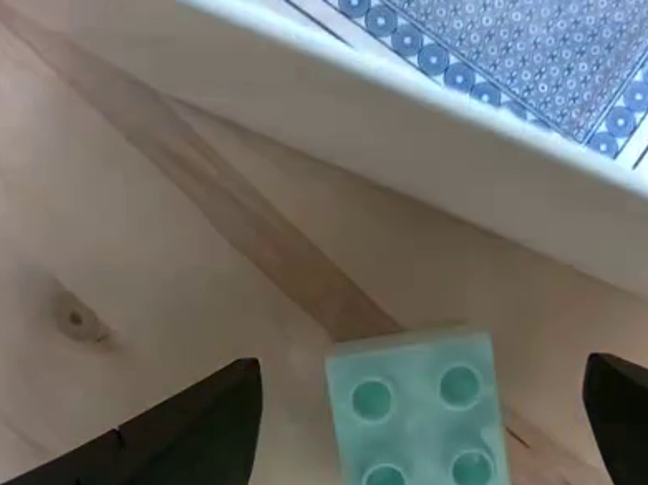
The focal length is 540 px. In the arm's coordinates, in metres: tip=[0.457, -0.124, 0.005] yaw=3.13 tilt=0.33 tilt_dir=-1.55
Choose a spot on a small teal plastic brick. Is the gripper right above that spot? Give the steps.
Small teal plastic brick: pixel (411, 389)
Going straight down, the gripper lands at: (438, 387)
Gap right in the image ≈ -0.006 m
Gap up in the image ≈ 0.001 m
Image right, in the arm's axes = (cos(yaw), sin(yaw)) = (cos(3.13), sin(3.13)) = (-1.000, 0.012)
Image up, in the arm's axes = (-sin(yaw), cos(yaw)) = (-0.012, -1.000)
Move = gap right × image right + gap up × image up = -0.006 × (-1.000, 0.012) + 0.001 × (-0.012, -1.000) = (0.006, -0.001) m
Target = tip + move = (0.457, -0.124) + (0.006, -0.001) = (0.463, -0.125) m
Distance to move = √(0.006² + (-0.001)²) = 0.006 m
Lined up (within 0.02 m)? 0.006 < 0.02, so yes
